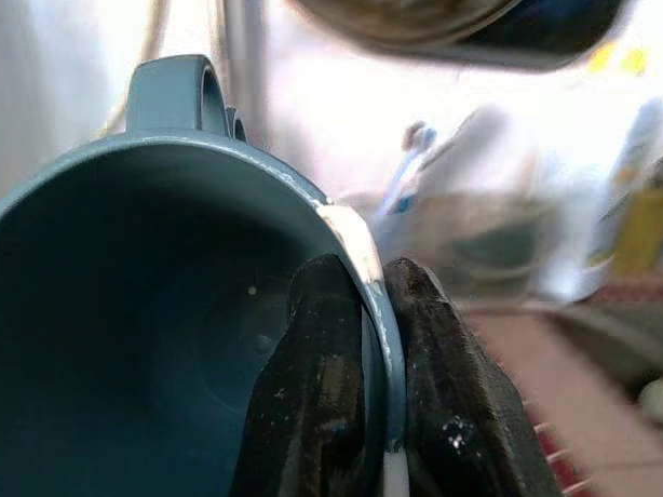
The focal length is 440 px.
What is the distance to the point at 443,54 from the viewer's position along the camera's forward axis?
0.397 meters

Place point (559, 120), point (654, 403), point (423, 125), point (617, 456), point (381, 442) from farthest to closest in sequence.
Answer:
1. point (654, 403)
2. point (559, 120)
3. point (423, 125)
4. point (617, 456)
5. point (381, 442)

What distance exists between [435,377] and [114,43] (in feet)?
1.351

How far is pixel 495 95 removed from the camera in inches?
16.93

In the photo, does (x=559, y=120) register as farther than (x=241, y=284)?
Yes

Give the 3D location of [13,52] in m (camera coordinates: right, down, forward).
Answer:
(-0.264, -0.163, 0.359)

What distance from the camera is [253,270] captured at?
0.148 metres

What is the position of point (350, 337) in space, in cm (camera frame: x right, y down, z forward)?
(0.3, 1.3, 6.5)

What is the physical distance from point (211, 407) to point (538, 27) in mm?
398

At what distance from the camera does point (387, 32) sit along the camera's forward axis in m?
0.356

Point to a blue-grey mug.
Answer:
(149, 316)

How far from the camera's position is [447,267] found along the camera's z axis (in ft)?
1.257

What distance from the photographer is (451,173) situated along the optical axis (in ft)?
1.491

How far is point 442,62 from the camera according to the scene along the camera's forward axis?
41.2 cm

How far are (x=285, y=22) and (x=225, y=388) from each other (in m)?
0.340

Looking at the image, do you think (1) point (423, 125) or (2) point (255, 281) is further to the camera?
(1) point (423, 125)

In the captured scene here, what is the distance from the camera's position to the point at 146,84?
9.5 cm

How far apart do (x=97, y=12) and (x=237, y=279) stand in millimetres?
332
